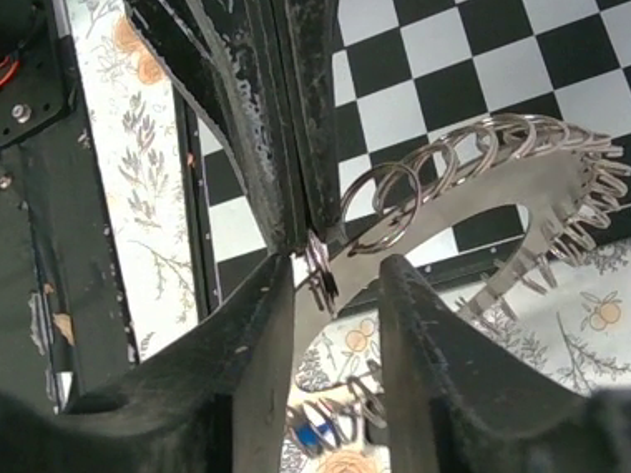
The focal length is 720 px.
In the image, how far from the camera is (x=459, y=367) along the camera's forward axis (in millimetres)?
87

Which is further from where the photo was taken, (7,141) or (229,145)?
(7,141)

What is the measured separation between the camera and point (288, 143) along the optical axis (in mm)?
139

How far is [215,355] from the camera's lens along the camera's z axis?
0.302 feet

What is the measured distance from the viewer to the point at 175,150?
1.608 ft

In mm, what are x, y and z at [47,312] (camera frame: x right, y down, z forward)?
(-183, 51, 502)

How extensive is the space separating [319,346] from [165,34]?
272mm

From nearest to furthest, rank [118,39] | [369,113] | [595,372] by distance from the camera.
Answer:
1. [595,372]
2. [369,113]
3. [118,39]

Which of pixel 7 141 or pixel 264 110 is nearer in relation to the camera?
pixel 264 110

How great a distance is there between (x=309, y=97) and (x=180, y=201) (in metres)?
0.354

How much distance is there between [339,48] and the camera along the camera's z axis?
1.417 feet

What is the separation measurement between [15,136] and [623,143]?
0.431 m

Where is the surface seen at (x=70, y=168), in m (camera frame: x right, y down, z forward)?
(-0.178, -0.050, 0.525)

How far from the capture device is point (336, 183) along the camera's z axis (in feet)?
0.472

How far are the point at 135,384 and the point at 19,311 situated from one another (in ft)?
1.530

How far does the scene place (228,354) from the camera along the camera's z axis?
9.3 cm

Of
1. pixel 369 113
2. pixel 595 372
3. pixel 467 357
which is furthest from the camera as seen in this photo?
pixel 369 113

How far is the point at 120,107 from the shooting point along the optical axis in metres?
0.521

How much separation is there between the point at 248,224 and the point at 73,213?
0.514ft

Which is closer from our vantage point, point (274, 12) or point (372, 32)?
point (274, 12)

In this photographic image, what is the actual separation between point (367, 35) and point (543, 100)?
11.5 centimetres

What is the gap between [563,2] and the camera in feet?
1.248

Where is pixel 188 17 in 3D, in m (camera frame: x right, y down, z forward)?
(-0.027, -0.047, 0.152)
